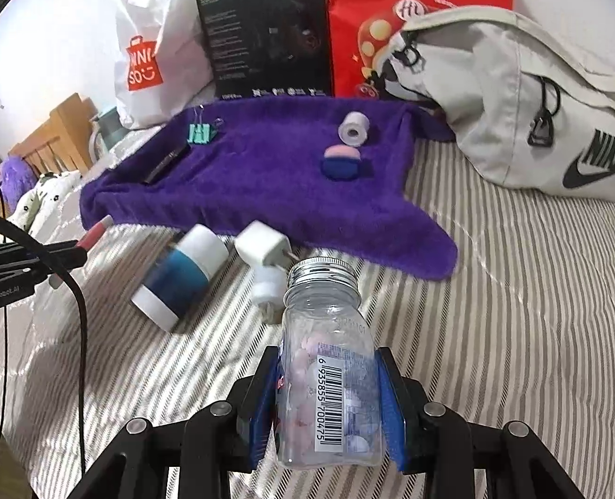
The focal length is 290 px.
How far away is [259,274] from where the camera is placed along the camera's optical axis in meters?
0.182

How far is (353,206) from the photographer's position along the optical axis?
0.612 ft

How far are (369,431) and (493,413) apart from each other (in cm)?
10.5

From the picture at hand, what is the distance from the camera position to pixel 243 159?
30.5 cm

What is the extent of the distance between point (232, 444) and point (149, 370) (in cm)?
14.1

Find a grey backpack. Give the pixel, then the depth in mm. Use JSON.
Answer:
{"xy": [536, 100], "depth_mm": 161}

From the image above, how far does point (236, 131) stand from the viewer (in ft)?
1.164

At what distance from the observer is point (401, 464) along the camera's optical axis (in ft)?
0.184

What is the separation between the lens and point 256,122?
35.8 cm

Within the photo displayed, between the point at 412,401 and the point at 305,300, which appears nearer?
the point at 412,401

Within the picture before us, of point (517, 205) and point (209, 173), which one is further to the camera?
point (209, 173)

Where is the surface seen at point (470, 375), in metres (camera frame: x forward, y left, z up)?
(0.137, -0.096, -0.073)

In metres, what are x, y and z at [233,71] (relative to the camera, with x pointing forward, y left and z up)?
(0.402, 0.127, 0.299)

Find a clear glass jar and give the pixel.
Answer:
(326, 374)

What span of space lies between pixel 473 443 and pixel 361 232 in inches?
5.52

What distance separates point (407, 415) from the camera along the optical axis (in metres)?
0.066

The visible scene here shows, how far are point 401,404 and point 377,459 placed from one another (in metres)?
0.022

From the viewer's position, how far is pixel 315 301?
4.11 inches
